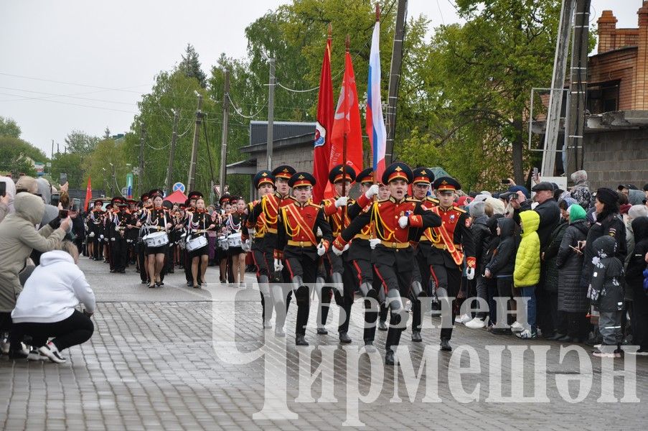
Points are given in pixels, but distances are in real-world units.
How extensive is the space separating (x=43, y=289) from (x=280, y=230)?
3.72 metres

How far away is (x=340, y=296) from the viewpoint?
44.7ft

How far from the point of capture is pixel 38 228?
13.2 meters

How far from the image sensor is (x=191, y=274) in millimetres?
23469

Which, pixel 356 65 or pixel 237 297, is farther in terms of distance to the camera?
pixel 356 65

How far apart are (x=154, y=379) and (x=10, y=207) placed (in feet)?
10.6

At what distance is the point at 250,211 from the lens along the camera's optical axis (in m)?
14.9

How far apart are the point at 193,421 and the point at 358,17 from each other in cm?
4662

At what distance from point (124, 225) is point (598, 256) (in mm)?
18032

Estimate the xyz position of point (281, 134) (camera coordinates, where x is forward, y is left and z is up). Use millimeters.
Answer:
(62406, 2385, 4548)

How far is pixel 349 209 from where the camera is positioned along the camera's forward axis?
1270cm

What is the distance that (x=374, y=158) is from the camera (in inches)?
574

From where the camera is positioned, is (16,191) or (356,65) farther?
(356,65)

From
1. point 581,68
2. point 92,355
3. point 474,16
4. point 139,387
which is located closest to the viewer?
point 139,387

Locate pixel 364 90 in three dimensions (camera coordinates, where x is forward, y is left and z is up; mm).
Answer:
(52719, -1947, 5959)

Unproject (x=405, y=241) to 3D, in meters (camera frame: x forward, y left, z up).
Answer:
(12.12, -0.89, -0.28)

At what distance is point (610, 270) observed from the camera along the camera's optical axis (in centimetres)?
1273

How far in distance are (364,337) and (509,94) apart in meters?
30.1

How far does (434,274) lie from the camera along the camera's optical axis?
13.3m

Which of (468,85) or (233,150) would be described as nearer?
(468,85)

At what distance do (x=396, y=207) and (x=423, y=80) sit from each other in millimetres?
41671

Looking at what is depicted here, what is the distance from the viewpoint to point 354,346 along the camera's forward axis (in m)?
12.9

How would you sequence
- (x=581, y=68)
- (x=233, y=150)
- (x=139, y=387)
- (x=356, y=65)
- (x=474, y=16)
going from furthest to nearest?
(x=233, y=150) > (x=356, y=65) > (x=474, y=16) > (x=581, y=68) > (x=139, y=387)
